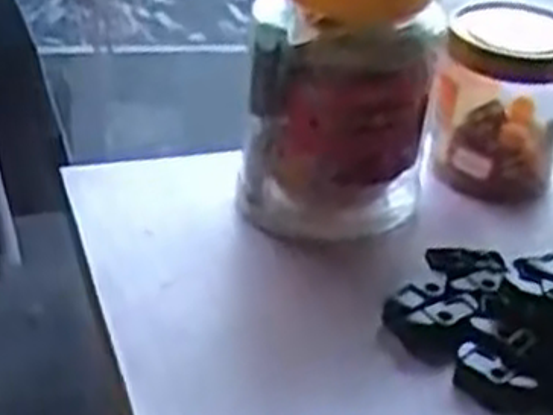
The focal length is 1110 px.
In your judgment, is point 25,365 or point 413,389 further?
point 25,365

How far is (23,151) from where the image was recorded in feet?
2.677

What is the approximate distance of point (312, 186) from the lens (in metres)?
0.663

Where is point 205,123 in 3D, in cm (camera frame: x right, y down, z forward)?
(-8.2, -9.7, 128.9)

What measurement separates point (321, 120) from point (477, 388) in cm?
17.6

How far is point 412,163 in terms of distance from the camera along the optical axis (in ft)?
2.218

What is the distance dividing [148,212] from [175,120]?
60.9 cm

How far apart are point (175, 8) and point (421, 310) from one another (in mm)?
919

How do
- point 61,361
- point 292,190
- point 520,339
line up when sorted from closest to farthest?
1. point 520,339
2. point 292,190
3. point 61,361

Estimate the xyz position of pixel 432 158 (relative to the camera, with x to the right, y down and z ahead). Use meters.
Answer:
(0.108, -0.034, 0.767)

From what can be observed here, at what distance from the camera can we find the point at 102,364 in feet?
3.786

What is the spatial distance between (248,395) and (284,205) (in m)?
0.142

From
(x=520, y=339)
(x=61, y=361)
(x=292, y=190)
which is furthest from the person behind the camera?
(x=61, y=361)

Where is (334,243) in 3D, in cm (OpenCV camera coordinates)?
(3.6, 2.2, 68.1)

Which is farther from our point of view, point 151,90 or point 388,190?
point 151,90

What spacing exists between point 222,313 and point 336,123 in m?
0.125

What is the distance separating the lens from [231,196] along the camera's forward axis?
716 mm

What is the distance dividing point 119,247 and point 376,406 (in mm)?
172

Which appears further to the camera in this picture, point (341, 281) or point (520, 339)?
point (341, 281)

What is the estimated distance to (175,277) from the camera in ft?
2.081

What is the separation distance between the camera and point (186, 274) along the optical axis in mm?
642

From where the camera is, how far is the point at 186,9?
4.944 feet

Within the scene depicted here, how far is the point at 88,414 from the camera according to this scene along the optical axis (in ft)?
4.060
